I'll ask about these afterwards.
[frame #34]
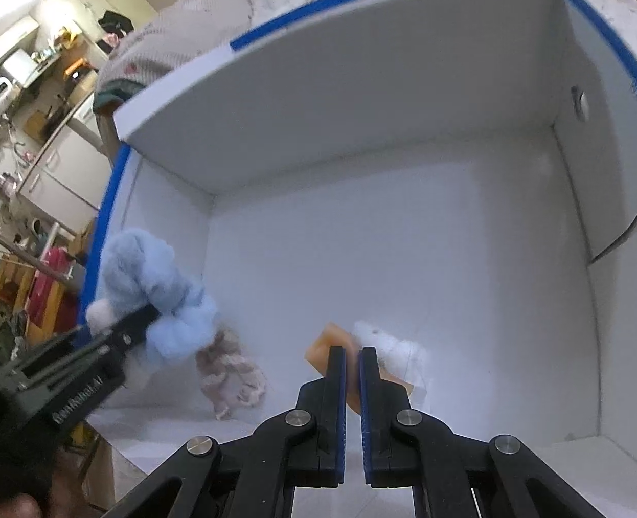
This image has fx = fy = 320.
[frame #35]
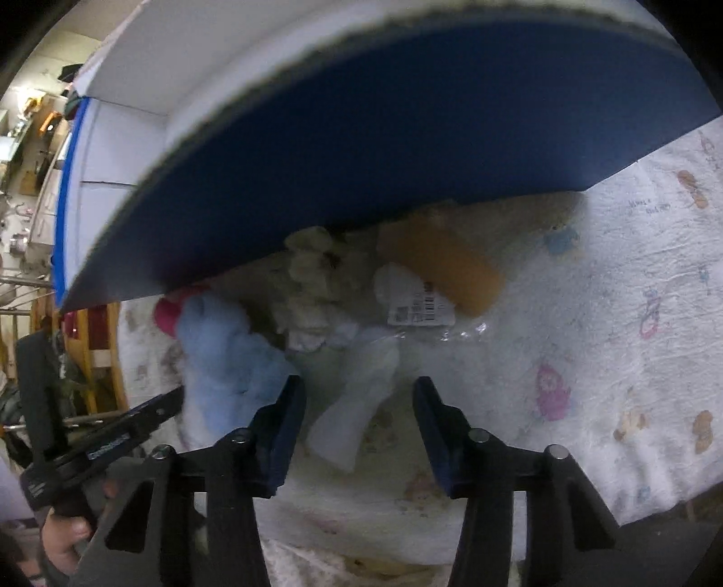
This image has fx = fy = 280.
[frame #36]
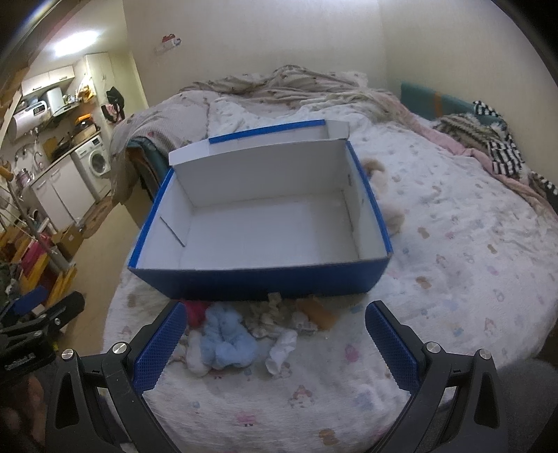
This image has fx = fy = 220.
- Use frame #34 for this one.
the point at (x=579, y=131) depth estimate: 5 inches
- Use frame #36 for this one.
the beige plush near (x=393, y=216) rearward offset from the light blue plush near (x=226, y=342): 4 inches
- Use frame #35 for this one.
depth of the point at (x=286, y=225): 4 inches
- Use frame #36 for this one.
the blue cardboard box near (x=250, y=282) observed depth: 10 inches
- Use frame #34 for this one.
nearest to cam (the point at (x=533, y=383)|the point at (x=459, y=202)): the point at (x=533, y=383)
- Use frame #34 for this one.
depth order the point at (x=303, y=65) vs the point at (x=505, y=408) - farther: the point at (x=303, y=65)
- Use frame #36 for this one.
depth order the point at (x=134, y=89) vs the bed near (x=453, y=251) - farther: the point at (x=134, y=89)
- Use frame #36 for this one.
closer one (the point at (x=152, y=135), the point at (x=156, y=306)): the point at (x=156, y=306)
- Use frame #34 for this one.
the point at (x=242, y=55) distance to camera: 6 inches
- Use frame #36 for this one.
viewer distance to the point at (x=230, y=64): 48 inches
